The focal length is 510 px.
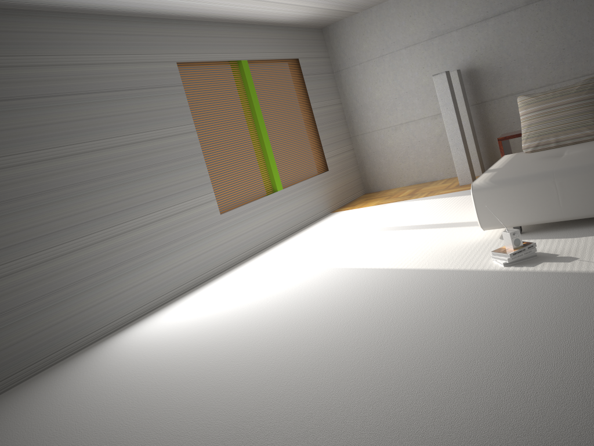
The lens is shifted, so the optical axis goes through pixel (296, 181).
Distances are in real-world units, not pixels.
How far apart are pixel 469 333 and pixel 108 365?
9.06 feet

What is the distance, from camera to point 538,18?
7480mm

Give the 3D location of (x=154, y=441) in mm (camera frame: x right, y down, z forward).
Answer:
(-737, 1342, 2652)

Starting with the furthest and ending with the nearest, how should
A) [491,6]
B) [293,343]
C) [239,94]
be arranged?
1. [491,6]
2. [239,94]
3. [293,343]

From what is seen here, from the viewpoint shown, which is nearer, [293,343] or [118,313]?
[293,343]

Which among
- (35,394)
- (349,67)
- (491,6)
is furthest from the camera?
(349,67)

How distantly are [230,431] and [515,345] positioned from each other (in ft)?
4.93

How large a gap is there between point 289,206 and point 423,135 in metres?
2.81

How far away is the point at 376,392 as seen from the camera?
2537 millimetres

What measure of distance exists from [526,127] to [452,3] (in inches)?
135

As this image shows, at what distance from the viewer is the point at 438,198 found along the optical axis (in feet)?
23.5

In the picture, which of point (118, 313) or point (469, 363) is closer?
point (469, 363)

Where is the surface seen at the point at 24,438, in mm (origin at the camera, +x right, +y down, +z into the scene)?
(-1658, 1558, 3122)

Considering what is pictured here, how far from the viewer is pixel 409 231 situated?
5688 mm

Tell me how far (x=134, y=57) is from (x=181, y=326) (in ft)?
9.89

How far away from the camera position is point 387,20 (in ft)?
28.5

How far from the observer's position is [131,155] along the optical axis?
5.44 m

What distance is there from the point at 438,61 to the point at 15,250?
6.69 m

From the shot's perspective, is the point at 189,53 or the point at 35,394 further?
the point at 189,53

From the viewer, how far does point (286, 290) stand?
4711 millimetres

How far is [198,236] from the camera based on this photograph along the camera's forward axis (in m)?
6.01

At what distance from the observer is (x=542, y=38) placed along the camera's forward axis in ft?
24.6

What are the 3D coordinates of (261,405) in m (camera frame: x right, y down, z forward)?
(-0.19, 1.18, 2.72)
